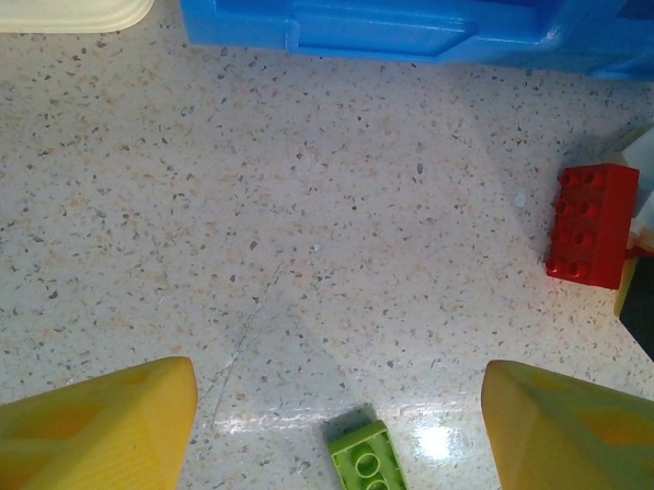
If the image is split into two equal columns numbered 0 and 1 from the left, which holds the red lego at (598, 193), column 0 or column 1?
Answer: Column 1
Would a hand coming straight in from the right edge of the frame pass the green lego at (365, 457)'s horizontal position before reaching the red lego at (598, 193)'s?
Answer: No
